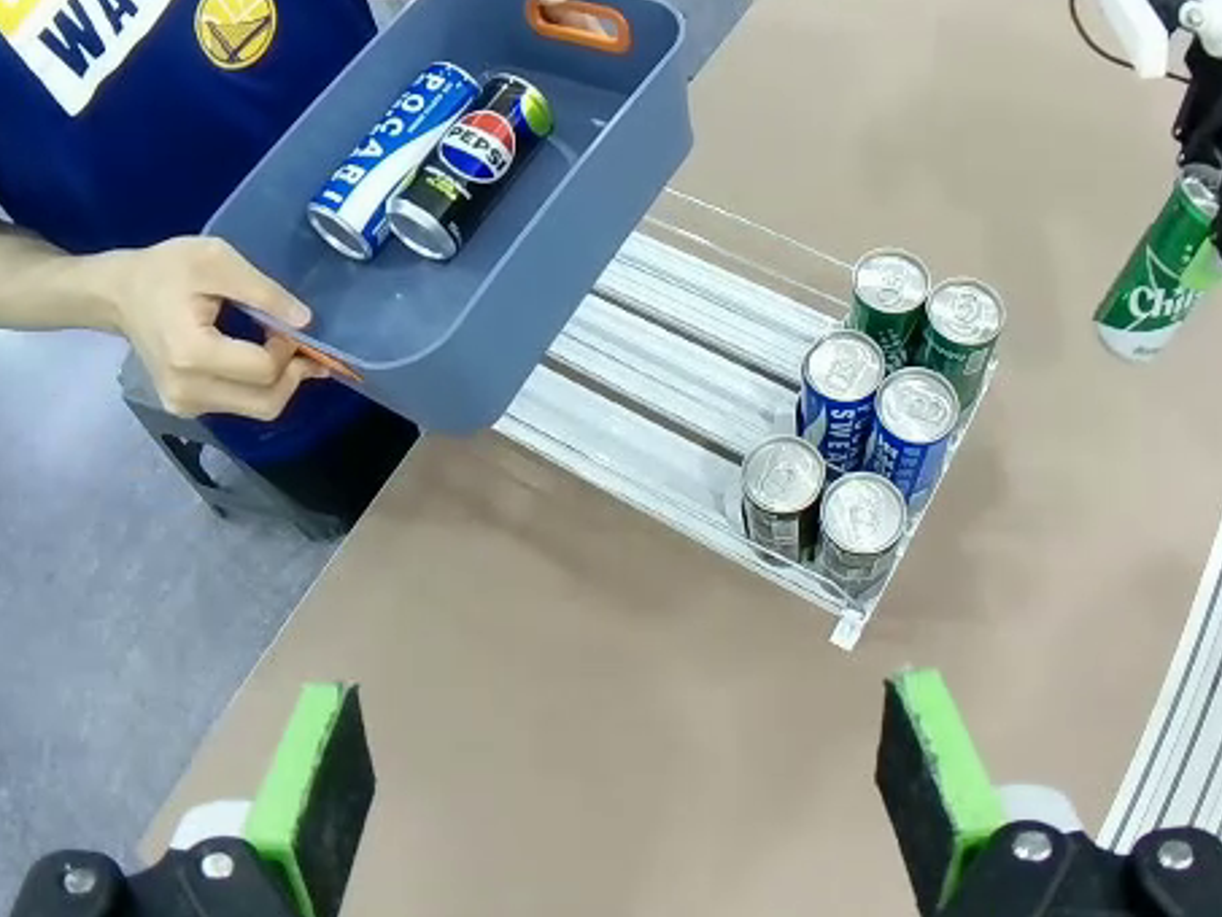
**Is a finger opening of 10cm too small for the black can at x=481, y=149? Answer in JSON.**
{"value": false}

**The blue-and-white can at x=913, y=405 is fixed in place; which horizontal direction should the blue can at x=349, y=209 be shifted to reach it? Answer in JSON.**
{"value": "right"}

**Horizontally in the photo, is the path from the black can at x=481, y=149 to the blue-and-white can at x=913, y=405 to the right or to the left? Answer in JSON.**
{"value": "right"}

